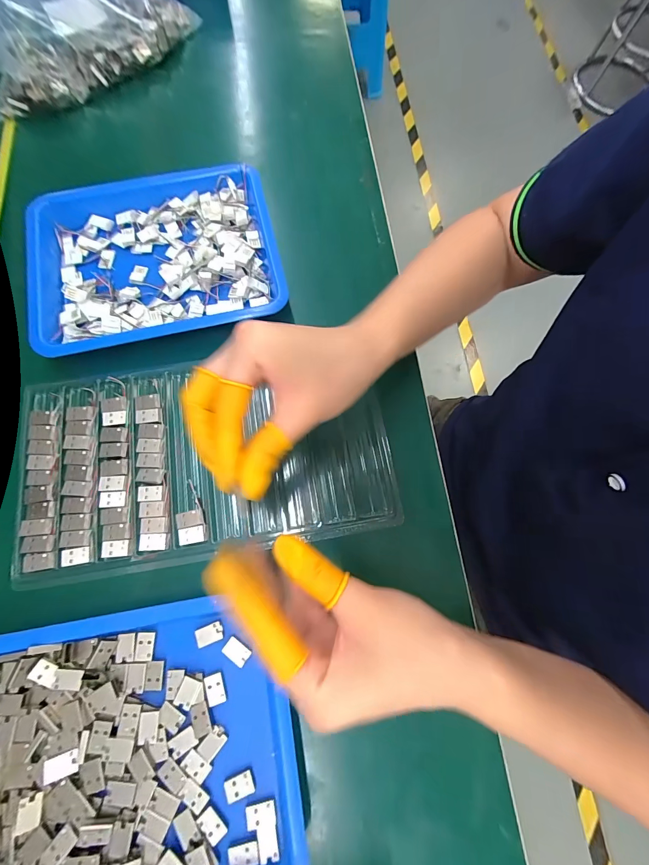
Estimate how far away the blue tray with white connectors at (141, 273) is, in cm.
31.8
